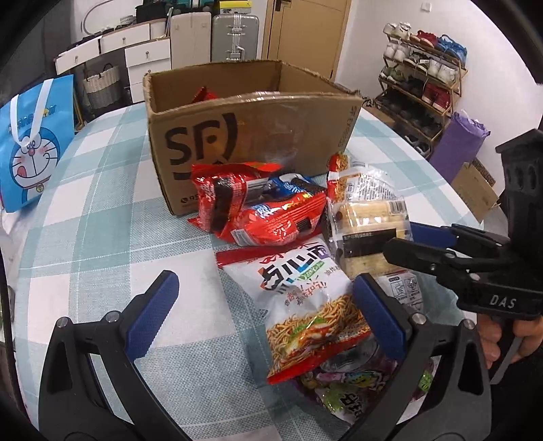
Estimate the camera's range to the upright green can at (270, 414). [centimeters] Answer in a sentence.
This photo doesn't show any upright green can.
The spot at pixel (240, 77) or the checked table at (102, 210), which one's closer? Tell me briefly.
Closer: the checked table at (102, 210)
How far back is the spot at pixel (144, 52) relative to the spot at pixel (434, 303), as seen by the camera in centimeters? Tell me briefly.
92.5 centimetres farther.
